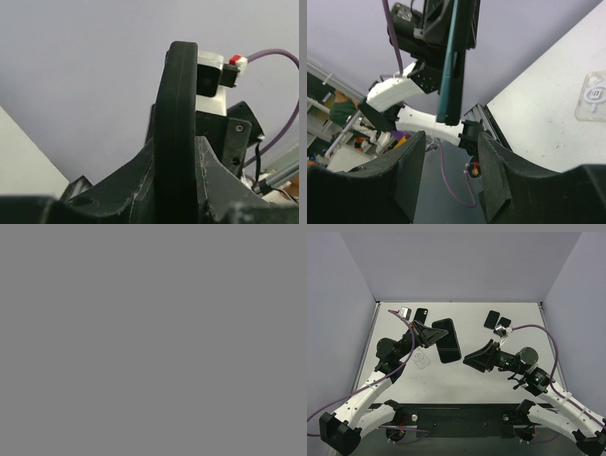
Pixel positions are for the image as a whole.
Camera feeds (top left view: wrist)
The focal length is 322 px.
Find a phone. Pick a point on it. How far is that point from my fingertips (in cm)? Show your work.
Where the fingertips would meet: at (181, 141), depth ≈ 14.9 cm
Phone: at (177, 150), depth ≈ 9.0 cm
Ahead = object depth - fingertip depth = 9.0 - 14.9 = -5.9 cm
Right of the fingertips ≈ 0.1 cm
Down from the fingertips ≈ -0.4 cm
Straight-line distance = √(ahead² + right² + down²) = √((-5.9)² + 0.1² + (-0.4)²) = 5.9 cm
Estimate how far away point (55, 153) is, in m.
0.842
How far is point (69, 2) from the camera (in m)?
0.753
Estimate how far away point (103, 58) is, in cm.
79.8
